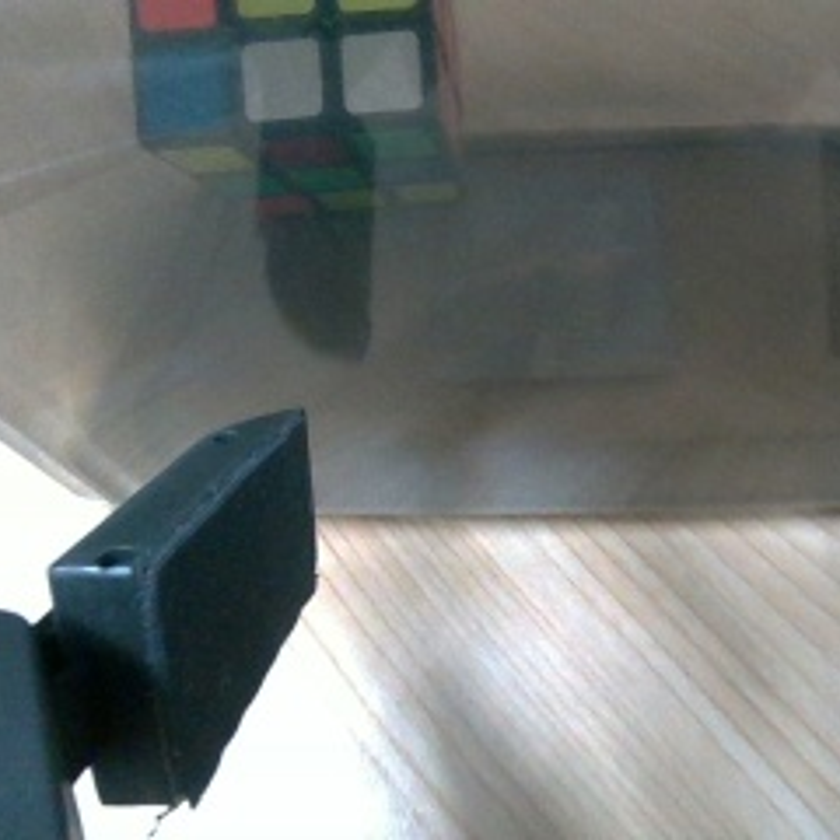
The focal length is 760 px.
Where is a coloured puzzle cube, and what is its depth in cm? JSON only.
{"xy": [299, 96], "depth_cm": 7.1}
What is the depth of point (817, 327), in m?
0.10
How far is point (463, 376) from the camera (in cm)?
10.6
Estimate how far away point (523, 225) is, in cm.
8.4
